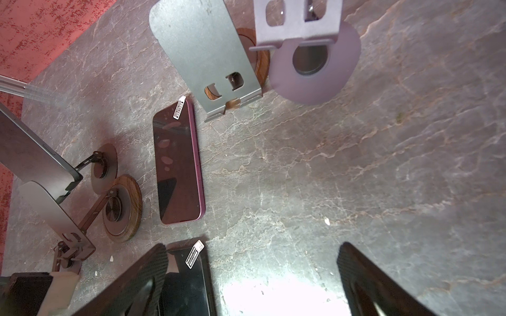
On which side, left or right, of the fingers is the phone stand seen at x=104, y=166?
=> Left.
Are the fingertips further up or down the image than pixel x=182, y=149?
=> Down.
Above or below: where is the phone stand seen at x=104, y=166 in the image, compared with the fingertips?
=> Above.
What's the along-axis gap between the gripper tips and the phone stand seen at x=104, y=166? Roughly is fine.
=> Roughly 0.21 m.
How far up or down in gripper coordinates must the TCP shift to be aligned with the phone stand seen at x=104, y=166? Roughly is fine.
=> Down by 0.07 m.
